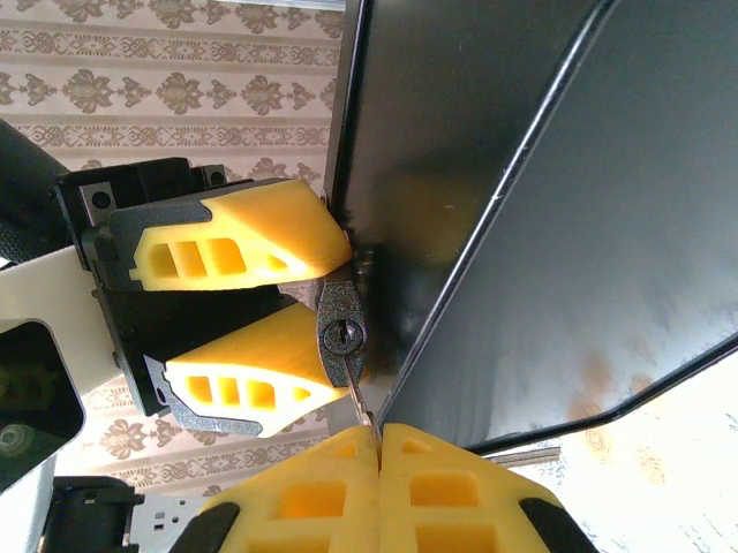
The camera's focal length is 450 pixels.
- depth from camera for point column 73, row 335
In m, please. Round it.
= 0.16
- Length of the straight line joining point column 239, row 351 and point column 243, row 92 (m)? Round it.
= 0.74
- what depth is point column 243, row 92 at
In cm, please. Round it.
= 77
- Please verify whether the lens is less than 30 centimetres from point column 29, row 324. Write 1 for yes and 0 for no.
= 1
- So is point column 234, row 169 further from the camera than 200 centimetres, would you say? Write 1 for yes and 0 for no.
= 0
